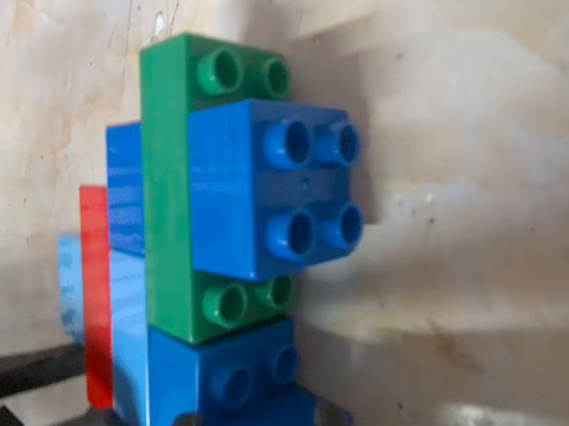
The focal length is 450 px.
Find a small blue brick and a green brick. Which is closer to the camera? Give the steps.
Small blue brick: at (71, 250), depth ≈ 15.5 cm
Green brick: at (197, 73), depth ≈ 9.6 cm
Comparison: 9.6 < 15.5
Answer: green brick
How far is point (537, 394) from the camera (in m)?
0.080
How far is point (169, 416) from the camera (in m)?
0.105
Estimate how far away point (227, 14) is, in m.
0.134
